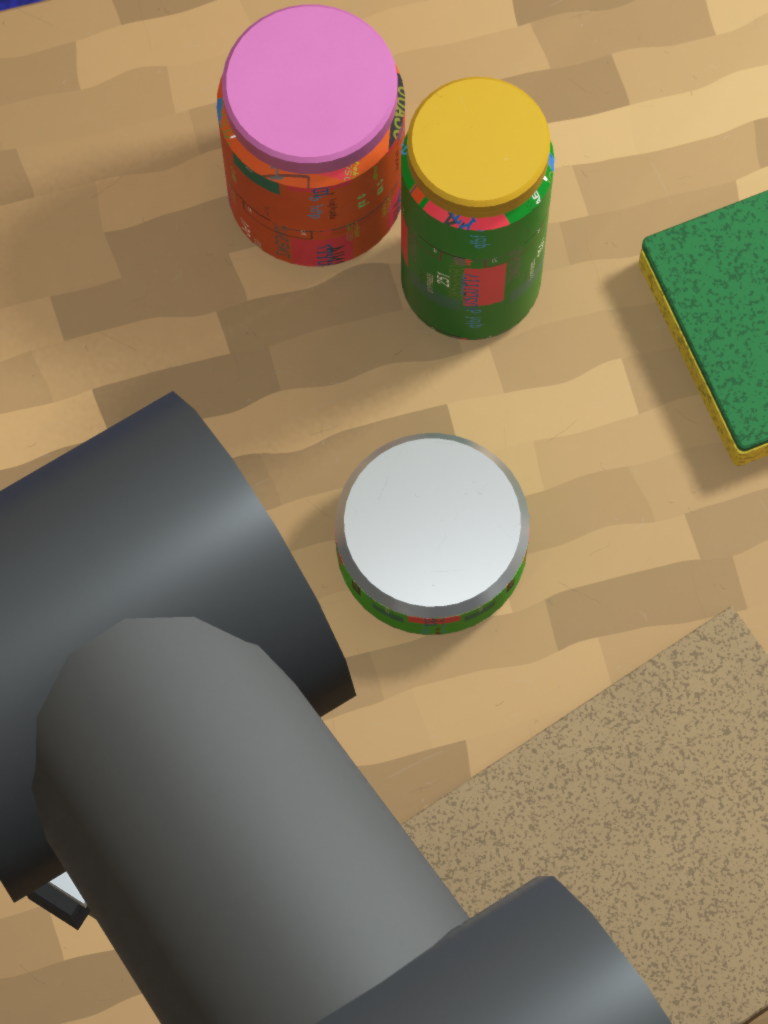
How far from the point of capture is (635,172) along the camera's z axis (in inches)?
55.25

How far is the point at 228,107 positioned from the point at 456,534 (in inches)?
8.20

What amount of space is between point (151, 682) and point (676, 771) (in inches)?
22.09

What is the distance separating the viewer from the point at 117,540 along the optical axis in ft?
2.576

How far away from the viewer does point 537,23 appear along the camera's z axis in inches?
56.22

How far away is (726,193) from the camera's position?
140.0cm

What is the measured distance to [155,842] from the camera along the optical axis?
0.734 m

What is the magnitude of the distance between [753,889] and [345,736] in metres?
0.189

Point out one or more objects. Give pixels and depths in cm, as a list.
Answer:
- can (432, 533): 131.2 cm

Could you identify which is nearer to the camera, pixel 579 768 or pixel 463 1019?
pixel 463 1019

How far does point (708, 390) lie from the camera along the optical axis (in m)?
1.349

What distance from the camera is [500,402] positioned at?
1368 mm

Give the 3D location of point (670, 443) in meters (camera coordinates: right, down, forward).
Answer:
(0.129, -0.031, 1.361)

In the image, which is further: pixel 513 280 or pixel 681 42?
pixel 681 42

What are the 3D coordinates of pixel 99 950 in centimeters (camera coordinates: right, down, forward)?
(-12.2, 18.7, 129.0)

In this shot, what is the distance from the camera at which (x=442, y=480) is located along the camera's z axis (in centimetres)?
131.9

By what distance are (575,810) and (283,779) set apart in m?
0.560
